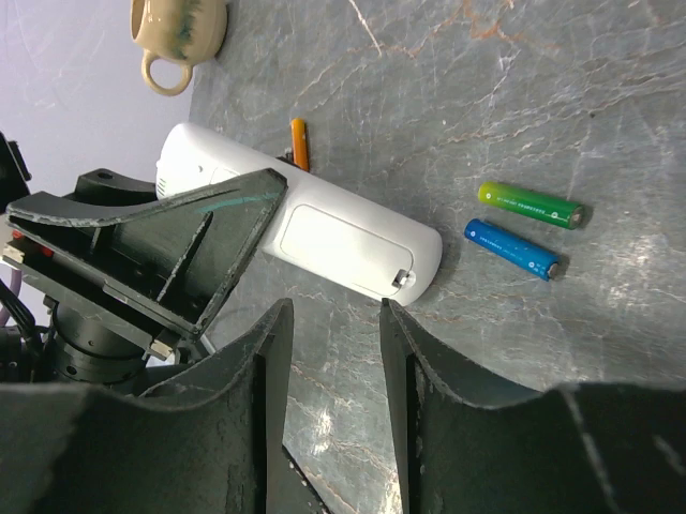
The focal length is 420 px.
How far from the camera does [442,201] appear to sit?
0.702ft

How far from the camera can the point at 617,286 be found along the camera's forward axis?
0.148 metres

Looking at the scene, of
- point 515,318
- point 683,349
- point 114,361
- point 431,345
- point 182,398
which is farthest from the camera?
point 114,361

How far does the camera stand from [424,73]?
228mm

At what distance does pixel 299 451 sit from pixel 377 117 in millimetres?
241

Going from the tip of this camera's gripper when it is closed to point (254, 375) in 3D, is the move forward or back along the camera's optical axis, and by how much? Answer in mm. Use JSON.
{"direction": "back", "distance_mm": 64}

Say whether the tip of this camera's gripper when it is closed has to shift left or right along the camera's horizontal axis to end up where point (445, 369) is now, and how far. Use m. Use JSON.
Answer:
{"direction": "right", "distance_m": 0.023}

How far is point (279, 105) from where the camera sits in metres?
0.362

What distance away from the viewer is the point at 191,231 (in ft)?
0.628

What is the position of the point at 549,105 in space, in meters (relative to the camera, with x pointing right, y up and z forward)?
(0.086, 0.063, 0.172)

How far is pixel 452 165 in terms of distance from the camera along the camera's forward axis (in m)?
0.210

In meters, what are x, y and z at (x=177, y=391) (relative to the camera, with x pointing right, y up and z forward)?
(-0.028, -0.023, 0.072)

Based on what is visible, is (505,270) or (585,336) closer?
(585,336)

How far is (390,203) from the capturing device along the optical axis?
0.245 m

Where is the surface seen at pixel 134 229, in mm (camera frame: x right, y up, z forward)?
(-96, 13, 193)

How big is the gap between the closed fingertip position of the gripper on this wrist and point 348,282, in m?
0.057

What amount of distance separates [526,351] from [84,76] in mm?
622

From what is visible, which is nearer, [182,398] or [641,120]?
[182,398]

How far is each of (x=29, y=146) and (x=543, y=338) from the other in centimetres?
63.6

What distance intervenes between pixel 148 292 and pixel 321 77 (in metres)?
0.207

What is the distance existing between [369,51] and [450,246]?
14.5 cm

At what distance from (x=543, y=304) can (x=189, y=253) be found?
0.155m

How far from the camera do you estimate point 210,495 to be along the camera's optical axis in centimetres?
6.2

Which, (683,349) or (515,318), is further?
(515,318)

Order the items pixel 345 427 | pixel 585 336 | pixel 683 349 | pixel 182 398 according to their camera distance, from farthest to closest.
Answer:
pixel 345 427, pixel 585 336, pixel 683 349, pixel 182 398

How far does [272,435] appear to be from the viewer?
101mm

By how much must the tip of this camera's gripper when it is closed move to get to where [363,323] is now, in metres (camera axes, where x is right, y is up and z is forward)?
(0.016, -0.022, 0.108)
